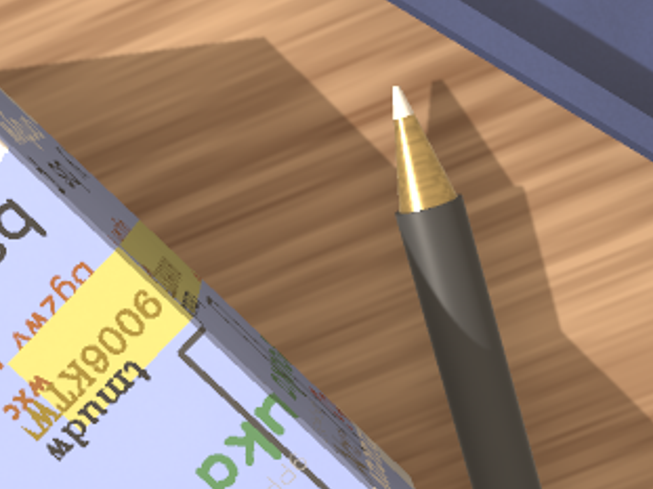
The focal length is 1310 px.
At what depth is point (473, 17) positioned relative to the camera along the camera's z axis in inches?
9.19

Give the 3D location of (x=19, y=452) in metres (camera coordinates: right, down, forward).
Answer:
(-0.050, 0.034, 0.210)

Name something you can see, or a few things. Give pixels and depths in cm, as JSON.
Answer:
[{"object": "marker", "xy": [471, 362], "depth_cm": 24.2}]

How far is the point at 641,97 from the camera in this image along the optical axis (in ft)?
0.81

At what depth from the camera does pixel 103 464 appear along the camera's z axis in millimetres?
211

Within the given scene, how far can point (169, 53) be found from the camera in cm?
24.4

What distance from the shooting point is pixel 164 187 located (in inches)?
9.74

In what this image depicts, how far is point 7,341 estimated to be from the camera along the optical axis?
0.680ft

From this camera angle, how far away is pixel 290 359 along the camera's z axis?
25.3 cm

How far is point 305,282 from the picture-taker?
0.25 metres
